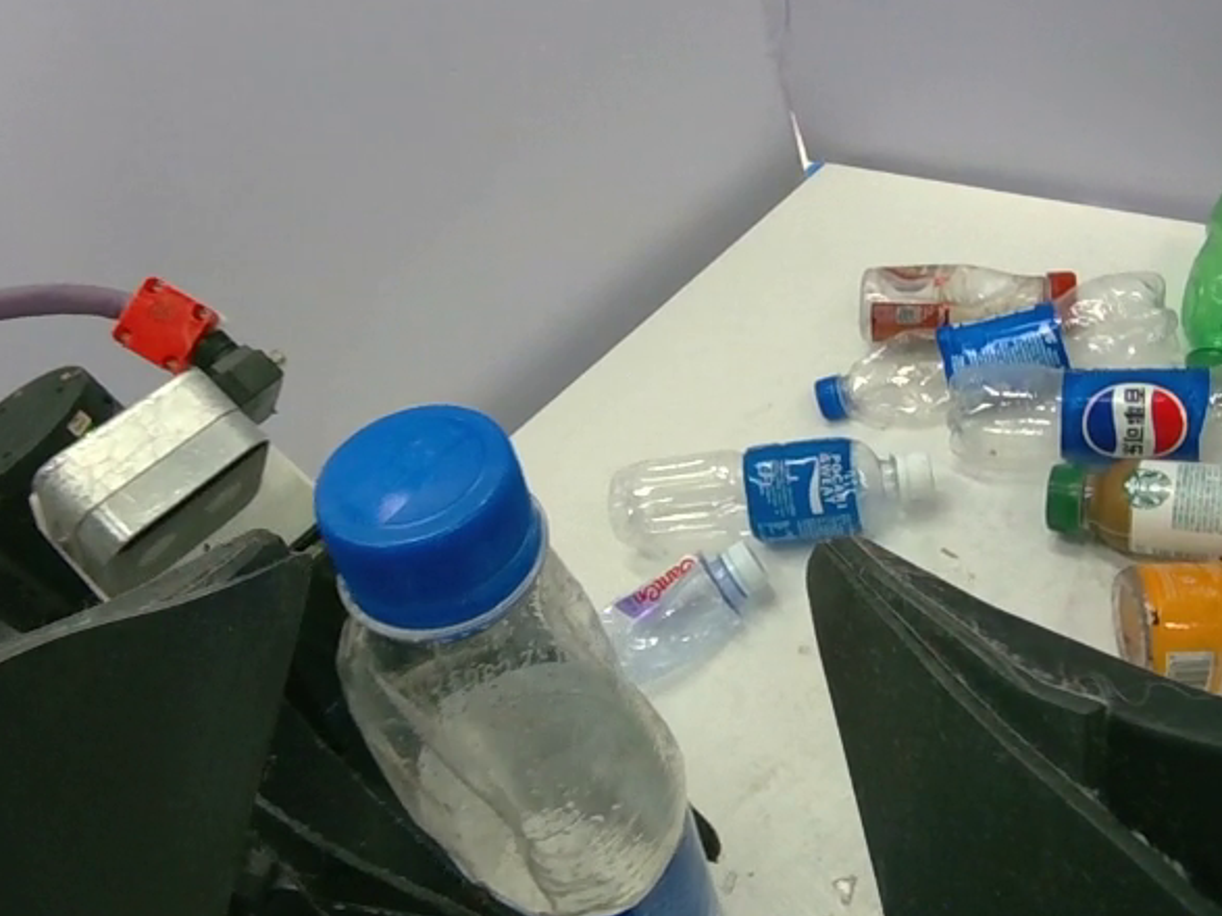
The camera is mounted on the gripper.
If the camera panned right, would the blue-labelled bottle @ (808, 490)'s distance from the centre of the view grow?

no

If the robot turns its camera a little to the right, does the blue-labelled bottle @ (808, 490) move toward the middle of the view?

yes

